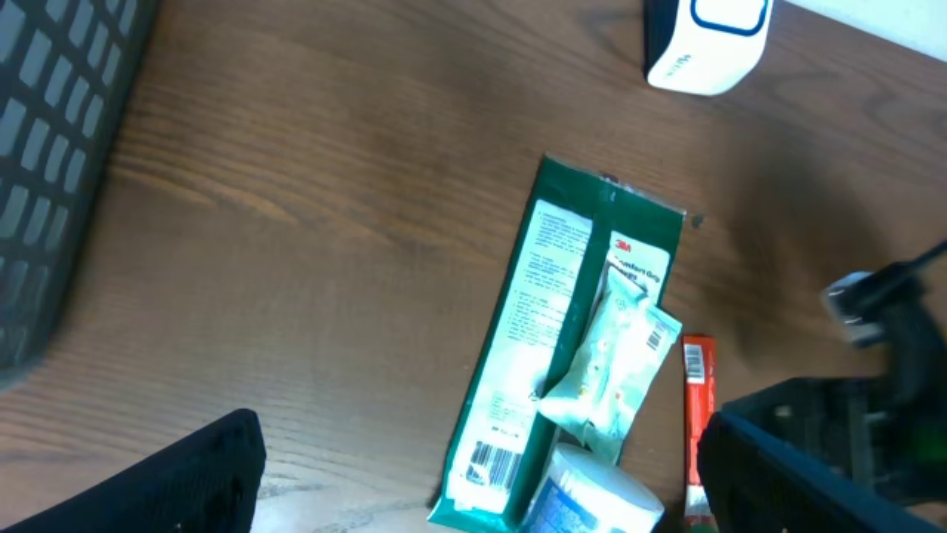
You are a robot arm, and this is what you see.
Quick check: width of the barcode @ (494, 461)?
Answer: About 35 mm across.
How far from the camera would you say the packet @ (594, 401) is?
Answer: That's 352 mm.
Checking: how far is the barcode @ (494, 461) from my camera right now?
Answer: Roughly 360 mm from the viewpoint.
